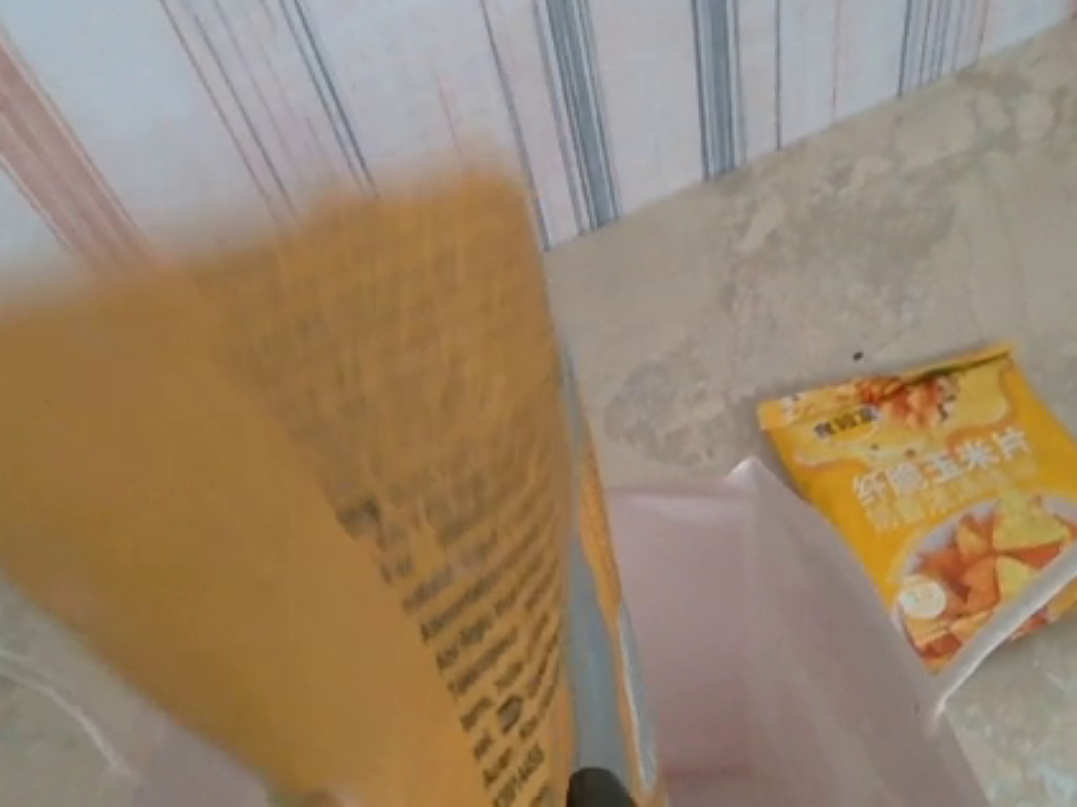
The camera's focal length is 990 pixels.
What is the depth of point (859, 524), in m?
0.46
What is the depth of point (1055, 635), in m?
0.43
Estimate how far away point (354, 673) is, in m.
0.06
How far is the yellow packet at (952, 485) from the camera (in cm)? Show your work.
Real size ~ 12.2 cm
Opposite edges: (871, 377), (1024, 582)
Size in the image = sqrt((1024 - 871)**2 + (582 - 377)**2) = 256 px
Distance from the camera = focal length * real size / size in the image = 990 * 12.2 / 256 = 47.2 cm
